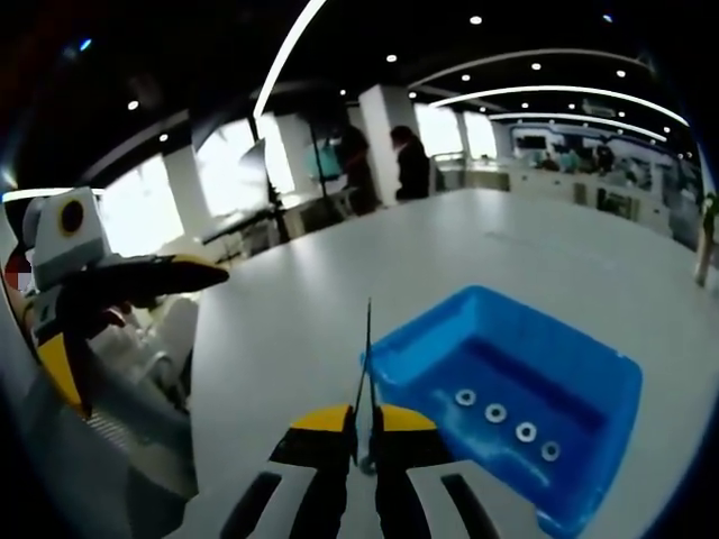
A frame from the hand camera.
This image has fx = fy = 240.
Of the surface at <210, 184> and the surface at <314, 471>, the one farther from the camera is the surface at <210, 184>.
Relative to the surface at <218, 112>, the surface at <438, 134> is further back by 3355 mm.
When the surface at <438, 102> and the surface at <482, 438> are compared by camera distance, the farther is the surface at <438, 102>.
